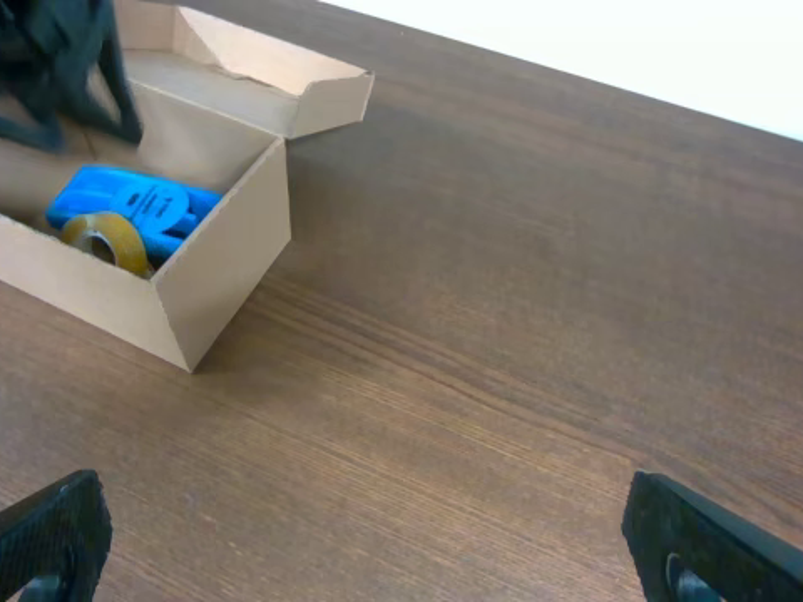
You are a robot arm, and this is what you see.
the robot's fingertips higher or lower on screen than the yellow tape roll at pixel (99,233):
Lower
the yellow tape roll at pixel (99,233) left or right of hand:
Left
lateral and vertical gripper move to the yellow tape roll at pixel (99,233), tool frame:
Left: 0.184 m; down: 0.039 m
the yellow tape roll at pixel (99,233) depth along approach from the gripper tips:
0.275 m
